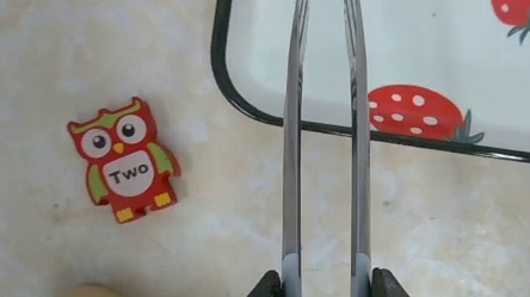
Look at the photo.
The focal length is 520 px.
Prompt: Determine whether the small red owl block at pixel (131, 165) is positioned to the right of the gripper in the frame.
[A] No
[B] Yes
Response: A

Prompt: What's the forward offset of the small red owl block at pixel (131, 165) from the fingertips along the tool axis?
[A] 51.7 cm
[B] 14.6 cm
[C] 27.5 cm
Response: B

